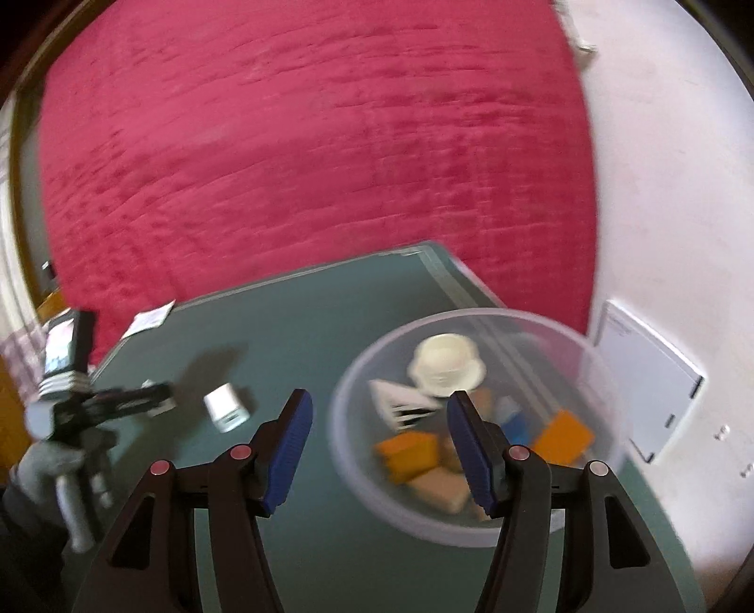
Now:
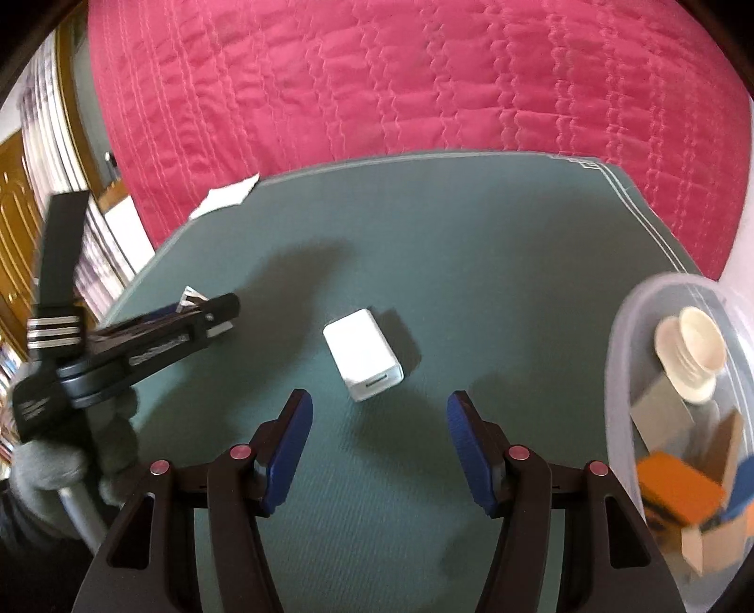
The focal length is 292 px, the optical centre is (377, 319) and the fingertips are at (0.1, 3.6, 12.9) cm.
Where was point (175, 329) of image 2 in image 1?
[141, 395]
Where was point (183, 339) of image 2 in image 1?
[146, 400]
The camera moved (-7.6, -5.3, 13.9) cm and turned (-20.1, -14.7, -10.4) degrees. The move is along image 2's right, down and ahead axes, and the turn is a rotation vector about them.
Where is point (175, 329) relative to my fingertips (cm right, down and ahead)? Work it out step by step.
Match in image 1: (141, 395)
Lens distortion: too large to triangulate
Estimated depth ~ 11.6 cm
Right of the camera ~ -9.7 cm
Down from the camera ~ 0.5 cm
From the fingertips = (right, down, depth) - fingertips = (-9.7, 0.5, 11.6) - (0.1, 3.6, 12.9) = (-9.8, -3.1, -1.3) cm
Between the fingers? no
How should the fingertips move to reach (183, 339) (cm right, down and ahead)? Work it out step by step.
Match in image 1: (146, 400)
Lens distortion: too large to triangulate
Estimated depth ~ 12.2 cm
Right of the camera ~ -9.7 cm
Down from the camera ~ 1.0 cm
From the fingertips = (right, down, depth) - fingertips = (-9.7, 1.0, 12.2) - (0.1, 3.6, 12.9) = (-9.8, -2.6, -0.7) cm
Between the fingers? no
